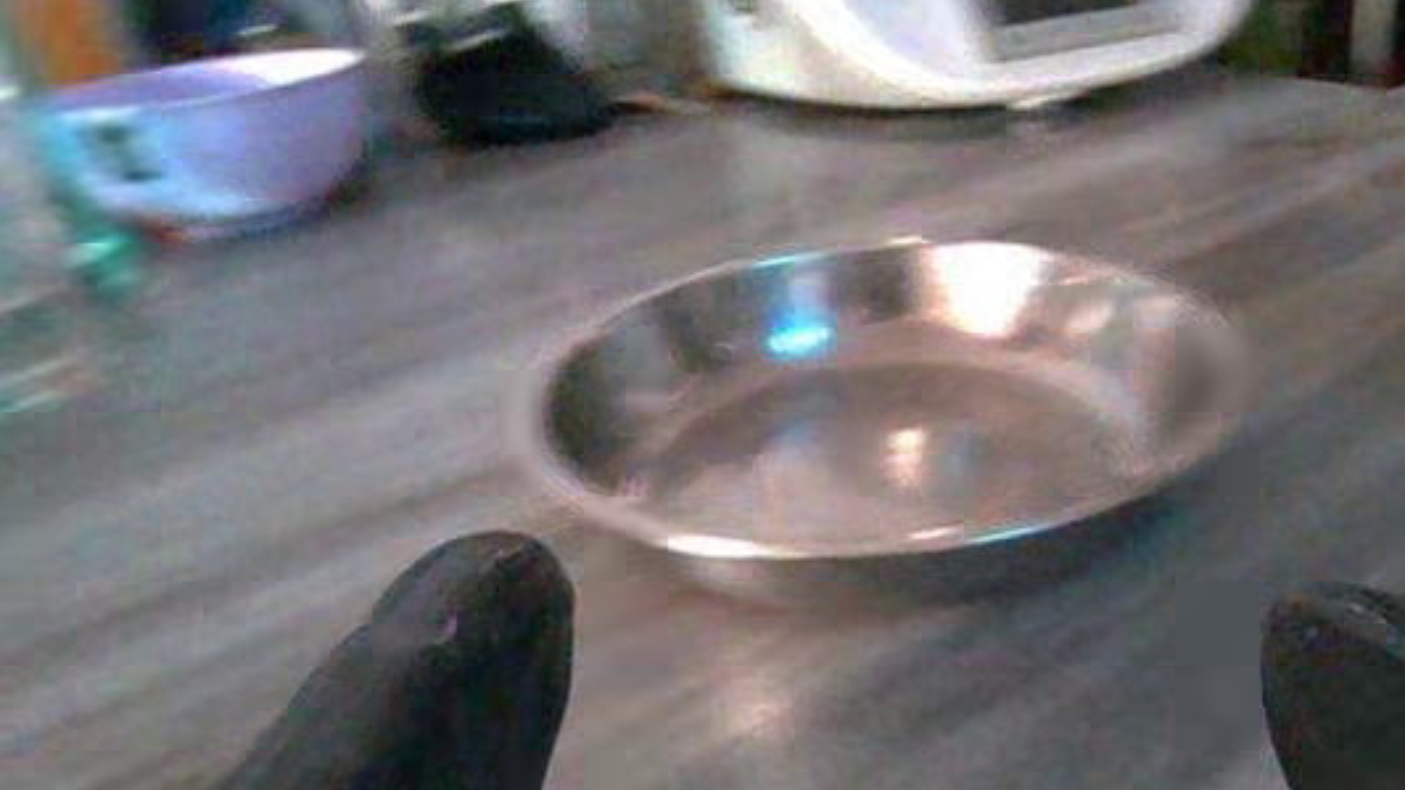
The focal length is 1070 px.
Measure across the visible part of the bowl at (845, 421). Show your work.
Real size ≈ 15.2 cm
Edges: (522, 434), (1240, 406)
Size in the image = √((1240 - 522)² + (434 - 406)²) = 719 px
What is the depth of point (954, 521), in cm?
21.7
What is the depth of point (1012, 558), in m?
0.193
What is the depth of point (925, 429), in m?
0.248
